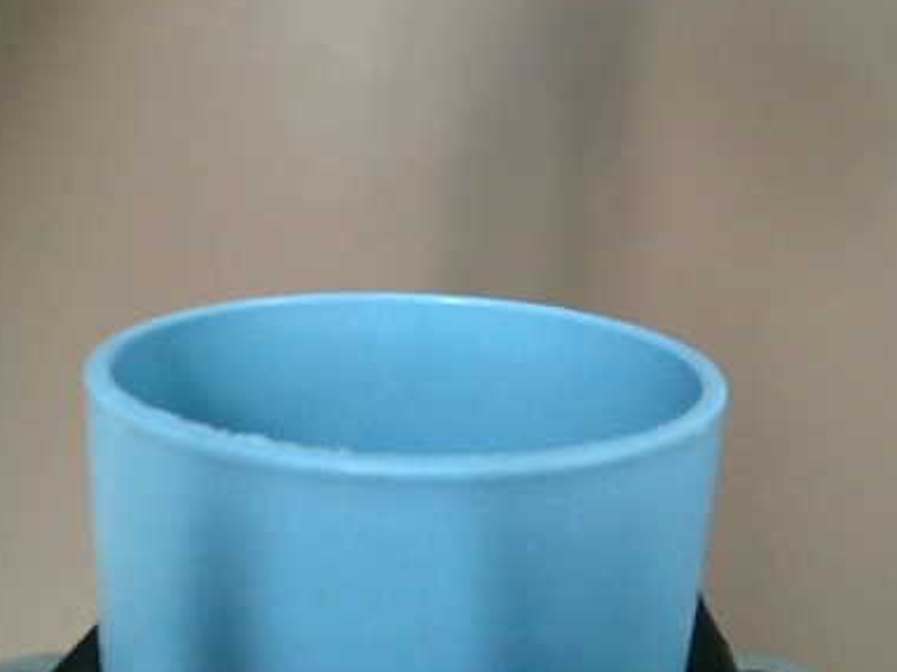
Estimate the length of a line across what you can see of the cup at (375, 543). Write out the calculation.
True size ≈ 6.7 cm
Edge pixels: (94, 543), (703, 543)
Size in the image = 703 − 94 = 609 px
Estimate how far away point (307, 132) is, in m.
0.62
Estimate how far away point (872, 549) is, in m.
0.53
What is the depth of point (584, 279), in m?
0.59
